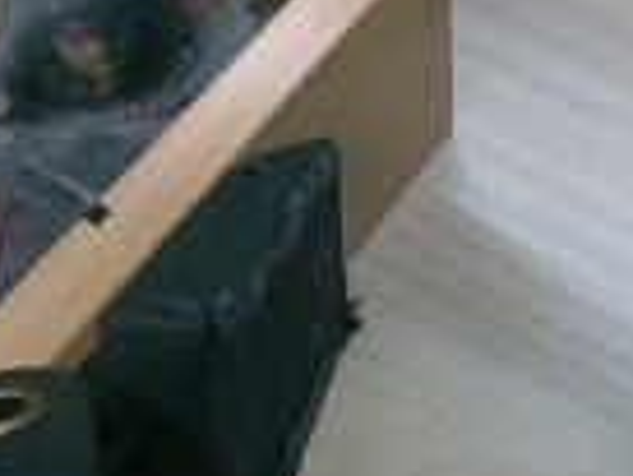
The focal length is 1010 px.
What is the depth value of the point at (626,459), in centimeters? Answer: 20.8 centimeters.
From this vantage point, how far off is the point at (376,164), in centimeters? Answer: Depth: 22.0 centimeters.
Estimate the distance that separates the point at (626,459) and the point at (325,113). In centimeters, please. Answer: That's roughly 9.7 centimeters.
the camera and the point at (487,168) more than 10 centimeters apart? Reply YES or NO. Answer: YES
